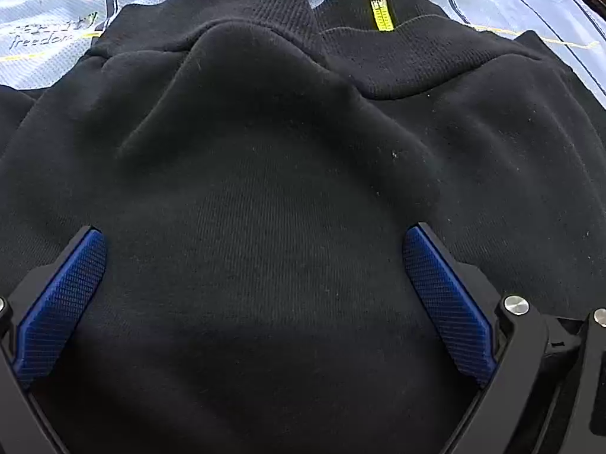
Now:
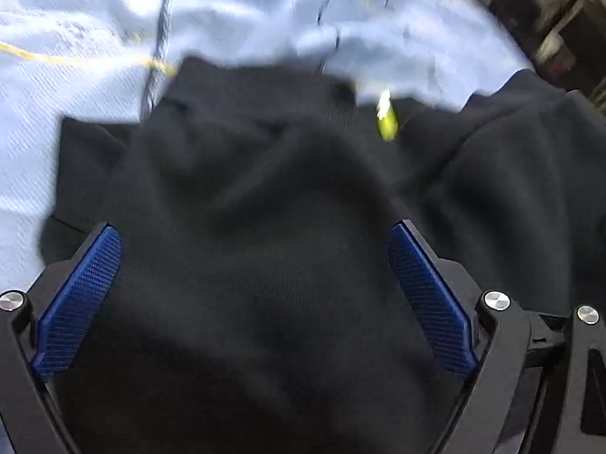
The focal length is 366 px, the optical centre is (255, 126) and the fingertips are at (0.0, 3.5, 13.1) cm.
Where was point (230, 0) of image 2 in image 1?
out of view
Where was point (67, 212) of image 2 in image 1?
out of view
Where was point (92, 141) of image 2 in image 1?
[7, 102]
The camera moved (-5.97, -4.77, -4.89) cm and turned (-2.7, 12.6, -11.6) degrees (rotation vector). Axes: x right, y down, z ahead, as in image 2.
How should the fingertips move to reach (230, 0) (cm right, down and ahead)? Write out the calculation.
Match in image 1: out of view, so can't triangulate
Depth by eye ≈ 27.4 cm
Right of the camera ≈ -1.9 cm
Down from the camera ≈ -9.8 cm
Offset = (right, down, depth) − fingertips = (-1.9, -9.8, 27.4) − (0.0, 3.5, 13.1) = (-1.9, -13.3, 14.3) cm
If I closed now, would that point be between the fingertips? no
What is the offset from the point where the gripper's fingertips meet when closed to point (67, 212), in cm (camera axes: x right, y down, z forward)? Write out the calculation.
Match in image 1: out of view, so can't triangulate
Depth by eye ≈ 14.5 cm
Right of the camera ≈ -8.4 cm
Down from the camera ≈ 3.9 cm
Offset = (right, down, depth) − fingertips = (-8.4, 3.9, 14.5) − (0.0, 3.5, 13.1) = (-8.4, 0.4, 1.4) cm
If I closed now, would that point be between the fingertips? no
